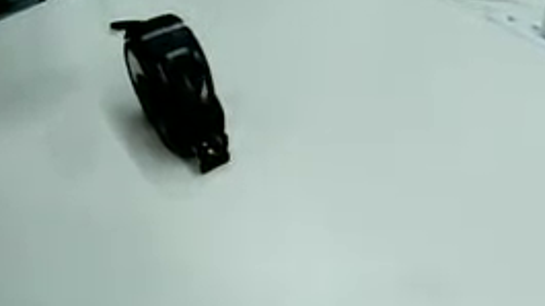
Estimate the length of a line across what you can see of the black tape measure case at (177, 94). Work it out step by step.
Actual size ≈ 11.2 cm
Endpoints: (150, 19), (205, 172)
Size in the image = √((205 - 150)² + (172 - 19)²) = 163 px
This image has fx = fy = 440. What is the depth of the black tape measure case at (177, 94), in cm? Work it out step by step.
Depth = focal length × actual size / size in the image = 440 × 11.2 / 163 = 30.2 cm
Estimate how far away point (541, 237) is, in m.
0.227
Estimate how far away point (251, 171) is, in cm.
29.5
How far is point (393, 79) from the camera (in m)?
0.365
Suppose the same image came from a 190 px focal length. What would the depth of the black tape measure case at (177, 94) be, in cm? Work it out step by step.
Depth = focal length × actual size / size in the image = 190 × 11.2 / 163 = 13.1 cm
